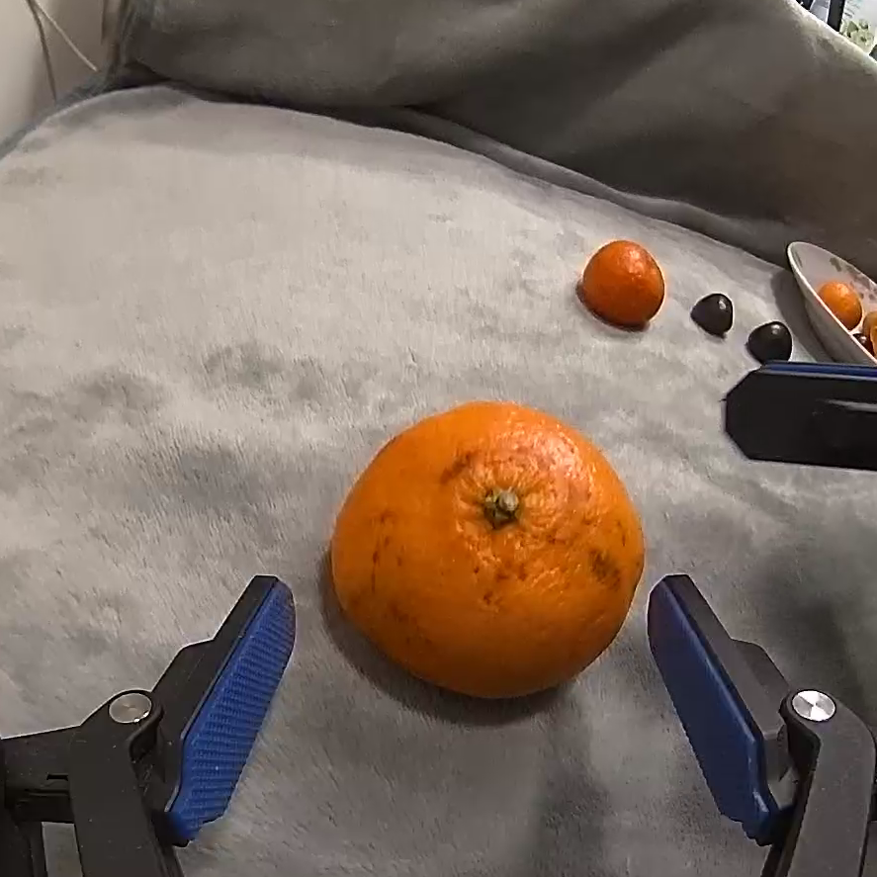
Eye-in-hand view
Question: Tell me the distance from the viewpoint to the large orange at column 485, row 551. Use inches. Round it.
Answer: 5 inches

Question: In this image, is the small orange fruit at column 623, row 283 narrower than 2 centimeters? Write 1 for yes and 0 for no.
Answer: 0

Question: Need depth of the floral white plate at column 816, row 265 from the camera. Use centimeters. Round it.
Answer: 41 centimeters

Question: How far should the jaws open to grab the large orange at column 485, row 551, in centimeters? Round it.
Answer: 7 centimeters

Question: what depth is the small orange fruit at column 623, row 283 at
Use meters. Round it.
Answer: 0.26 meters

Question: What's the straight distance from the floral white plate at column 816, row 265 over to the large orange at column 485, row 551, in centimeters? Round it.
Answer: 42 centimeters

